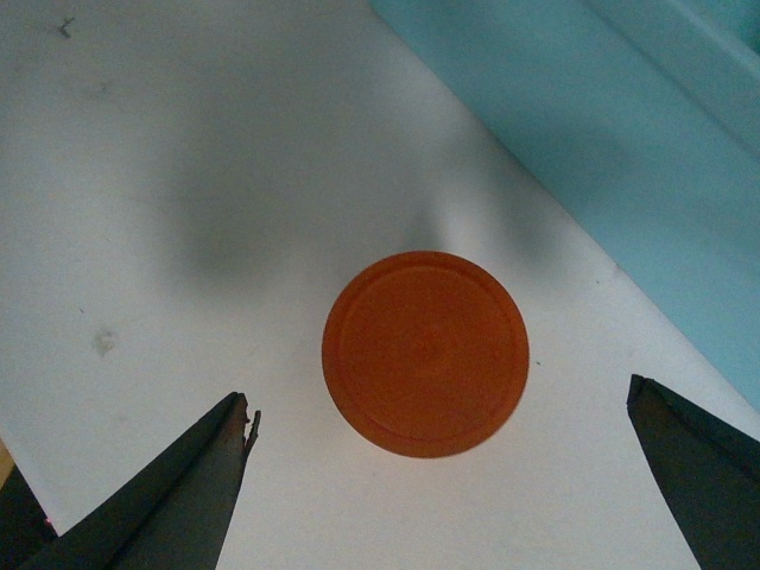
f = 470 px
width of the orange cylinder at 426,352? Tell me briefly.
It measures about 4.5 centimetres.
What's the camera depth reading for the orange cylinder at 426,352? Tell me briefly.
Roughly 10.3 centimetres from the viewpoint.
